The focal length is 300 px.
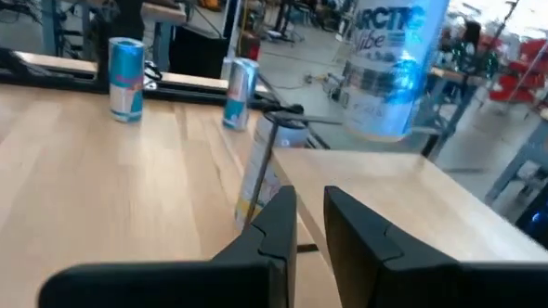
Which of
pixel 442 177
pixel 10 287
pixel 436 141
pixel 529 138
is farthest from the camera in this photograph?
pixel 529 138

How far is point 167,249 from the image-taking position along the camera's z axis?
12.79 inches

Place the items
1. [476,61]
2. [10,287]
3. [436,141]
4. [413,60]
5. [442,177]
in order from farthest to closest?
[476,61] → [436,141] → [442,177] → [10,287] → [413,60]

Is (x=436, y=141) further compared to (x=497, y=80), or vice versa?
(x=497, y=80)

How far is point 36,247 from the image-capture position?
28.9 cm

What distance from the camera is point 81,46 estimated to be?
2.65 metres

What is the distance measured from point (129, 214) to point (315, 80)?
13.914ft

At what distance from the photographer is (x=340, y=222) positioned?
0.277ft

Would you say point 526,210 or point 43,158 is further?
point 526,210

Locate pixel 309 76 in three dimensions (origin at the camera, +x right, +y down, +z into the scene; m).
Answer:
(0.526, -1.137, 4.423)

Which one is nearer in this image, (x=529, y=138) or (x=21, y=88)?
(x=21, y=88)

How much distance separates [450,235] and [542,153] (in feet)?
9.81

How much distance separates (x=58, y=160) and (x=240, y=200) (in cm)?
25.0

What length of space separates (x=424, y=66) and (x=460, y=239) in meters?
0.13

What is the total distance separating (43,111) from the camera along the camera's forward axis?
494 millimetres

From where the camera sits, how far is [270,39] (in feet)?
16.66

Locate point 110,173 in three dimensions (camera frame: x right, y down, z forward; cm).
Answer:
(-21.9, 2.5, 40.6)

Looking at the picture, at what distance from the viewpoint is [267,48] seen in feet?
16.09

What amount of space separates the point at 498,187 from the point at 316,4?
4018 millimetres

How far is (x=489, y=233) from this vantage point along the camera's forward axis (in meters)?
0.24

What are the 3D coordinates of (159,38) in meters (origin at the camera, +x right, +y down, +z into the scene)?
(-0.738, -0.745, 1.944)

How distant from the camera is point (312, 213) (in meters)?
0.21

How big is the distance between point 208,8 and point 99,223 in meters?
4.88
